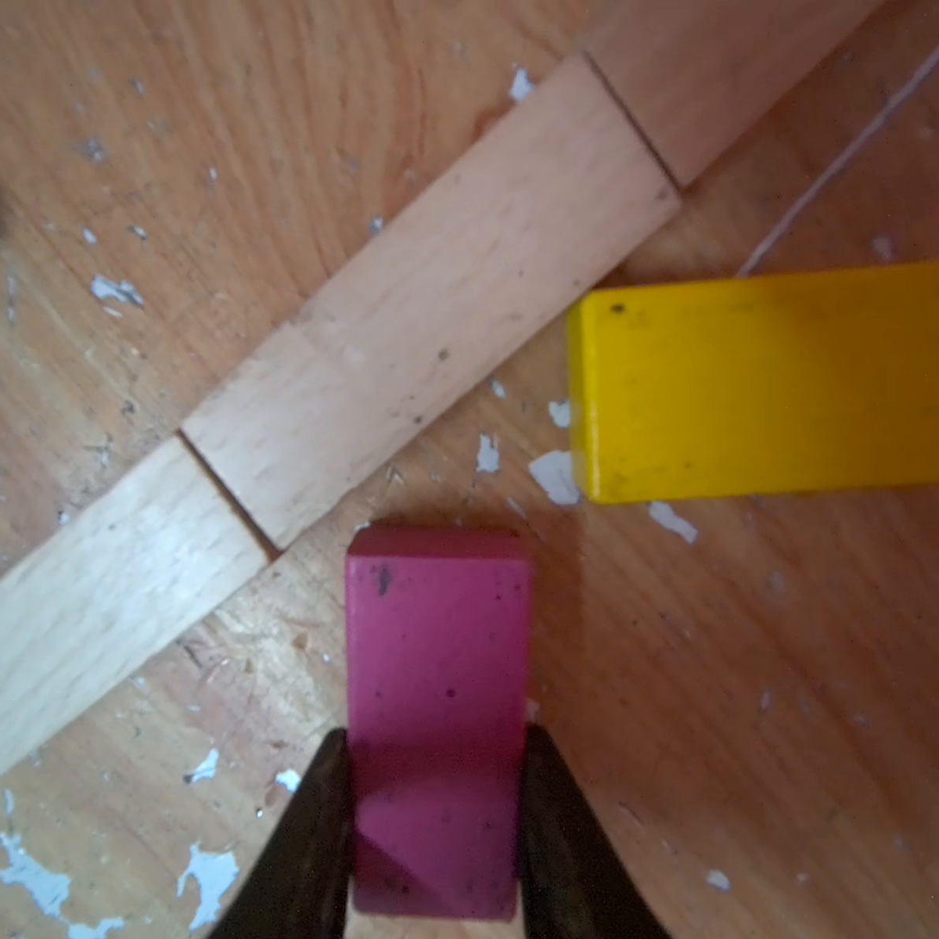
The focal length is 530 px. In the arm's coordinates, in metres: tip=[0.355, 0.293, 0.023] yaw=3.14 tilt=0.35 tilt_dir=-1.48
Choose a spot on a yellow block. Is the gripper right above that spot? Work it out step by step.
Yellow block: pixel (792, 374)
Going straight down, the gripper lands at: (440, 757)
Gap right in the image ≈ 0.052 m
Gap up in the image ≈ 0.064 m
Image right, in the arm's axes = (cos(yaw), sin(yaw)) = (cos(3.14), sin(3.14)) = (-1.000, 0.002)
Image up, in the arm's axes = (-sin(yaw), cos(yaw)) = (-0.002, -1.000)
Move = gap right × image right + gap up × image up = 0.052 × (-1.000, 0.002) + 0.064 × (-0.002, -1.000) = (-0.052, -0.064) m
Target = tip + move = (0.355, 0.293) + (-0.052, -0.064) = (0.303, 0.229) m
Distance to move = √((-0.052)² + (-0.064)²) = 0.082 m
Lined up (within 0.02 m)? 0.082 ≥ 0.02, so no
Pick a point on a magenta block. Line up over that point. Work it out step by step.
Magenta block: pixel (438, 651)
Going straight down, the gripper lands at: (440, 757)
Gap right in the image ≈ 0.000 m
Gap up in the image ≈ 0.024 m
Image right, in the arm's axes = (cos(yaw), sin(yaw)) = (cos(3.14), sin(3.14)) = (-1.000, 0.002)
Image up, in the arm's axes = (-sin(yaw), cos(yaw)) = (-0.002, -1.000)
Move = gap right × image right + gap up × image up = 0.000 × (-1.000, 0.002) + 0.024 × (-0.002, -1.000) = (0.000, -0.024) m
Target = tip + move = (0.355, 0.293) + (0.000, -0.024) = (0.355, 0.269) m
Distance to move = √(0.000² + (-0.024)²) = 0.024 m
Lined up before the move (within 0.02 m)? 0.024 ≥ 0.02, so no
